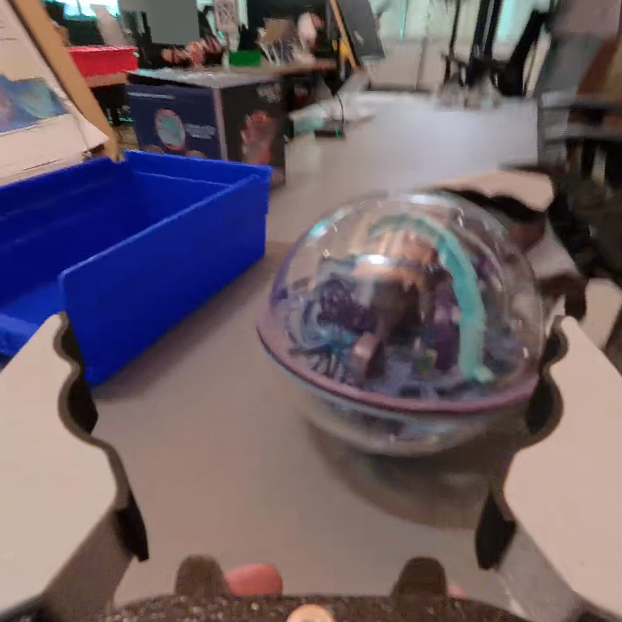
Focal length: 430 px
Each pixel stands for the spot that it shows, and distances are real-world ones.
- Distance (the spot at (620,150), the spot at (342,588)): 111.9 centimetres.
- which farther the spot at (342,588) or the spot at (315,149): The spot at (315,149).
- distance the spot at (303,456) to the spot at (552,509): 22.1 centimetres.
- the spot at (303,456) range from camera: 27.3 centimetres.
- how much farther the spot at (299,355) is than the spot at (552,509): 13.5 centimetres.
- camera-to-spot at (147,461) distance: 27.2 centimetres.
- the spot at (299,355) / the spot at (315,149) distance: 91.1 centimetres.
